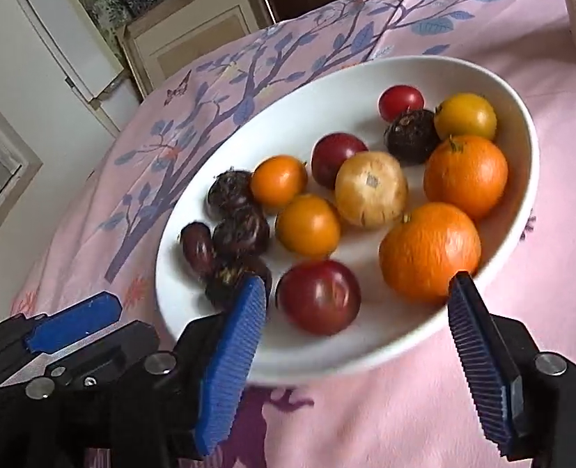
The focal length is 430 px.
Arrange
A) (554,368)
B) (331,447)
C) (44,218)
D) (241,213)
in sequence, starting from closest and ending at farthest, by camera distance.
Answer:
(554,368) < (331,447) < (241,213) < (44,218)

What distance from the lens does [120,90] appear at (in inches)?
59.13

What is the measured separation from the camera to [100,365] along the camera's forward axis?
161 millimetres

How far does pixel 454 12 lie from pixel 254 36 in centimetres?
35.5

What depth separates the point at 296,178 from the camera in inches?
11.41

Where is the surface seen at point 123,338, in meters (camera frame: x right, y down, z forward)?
(-0.072, 0.046, 0.173)

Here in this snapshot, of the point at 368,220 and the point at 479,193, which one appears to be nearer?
the point at 479,193

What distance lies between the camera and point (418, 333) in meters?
0.162

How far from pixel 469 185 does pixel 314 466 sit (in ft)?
0.511

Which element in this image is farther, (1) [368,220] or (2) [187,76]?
(2) [187,76]

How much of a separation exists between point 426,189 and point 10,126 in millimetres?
1421

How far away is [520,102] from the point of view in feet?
0.676

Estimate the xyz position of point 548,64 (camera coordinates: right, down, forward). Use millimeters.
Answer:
(190, -122, 255)

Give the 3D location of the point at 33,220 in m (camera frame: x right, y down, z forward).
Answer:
(-0.834, -0.014, 1.224)

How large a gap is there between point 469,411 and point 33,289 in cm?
49.7

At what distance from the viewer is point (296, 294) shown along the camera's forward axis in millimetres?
199

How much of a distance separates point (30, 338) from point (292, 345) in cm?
14.6

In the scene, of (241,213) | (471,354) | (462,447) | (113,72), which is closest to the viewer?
(471,354)

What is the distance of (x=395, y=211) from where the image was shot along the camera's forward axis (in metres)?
0.229

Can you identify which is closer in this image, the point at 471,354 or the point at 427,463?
the point at 471,354

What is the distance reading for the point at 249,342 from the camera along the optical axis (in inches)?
4.44

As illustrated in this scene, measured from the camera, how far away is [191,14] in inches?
48.11

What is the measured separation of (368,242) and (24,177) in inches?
54.91
